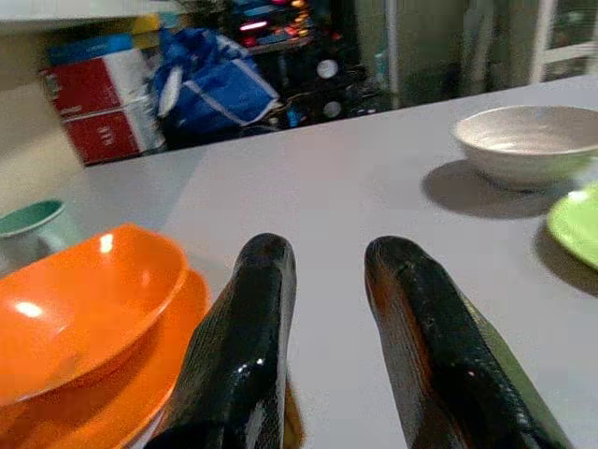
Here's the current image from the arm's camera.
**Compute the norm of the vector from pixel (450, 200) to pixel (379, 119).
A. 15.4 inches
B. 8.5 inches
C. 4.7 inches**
A

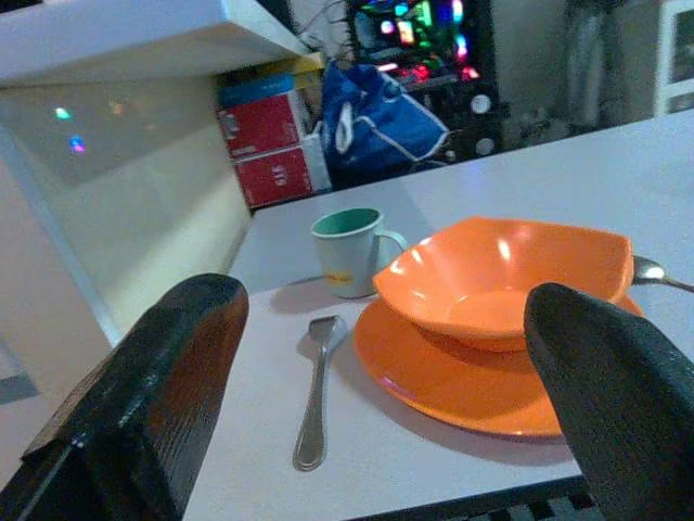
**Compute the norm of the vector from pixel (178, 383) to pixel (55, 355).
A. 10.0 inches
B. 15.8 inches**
B

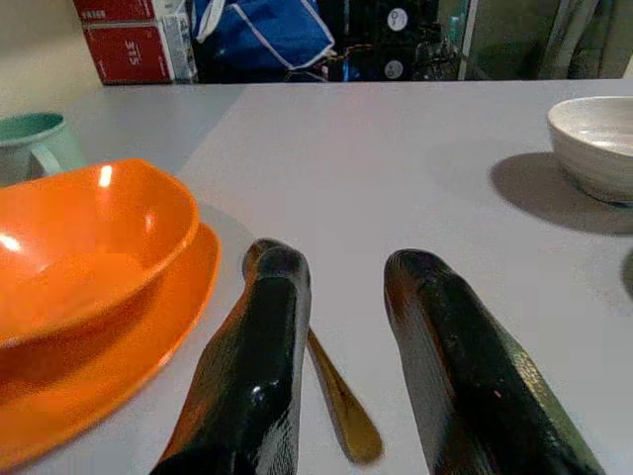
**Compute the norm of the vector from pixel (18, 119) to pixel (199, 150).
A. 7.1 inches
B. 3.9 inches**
A

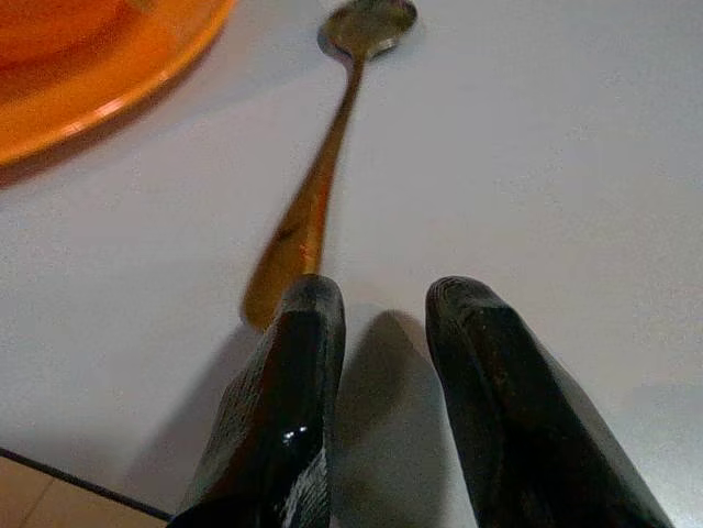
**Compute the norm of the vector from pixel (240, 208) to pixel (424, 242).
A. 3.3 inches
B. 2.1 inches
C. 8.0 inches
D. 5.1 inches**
B

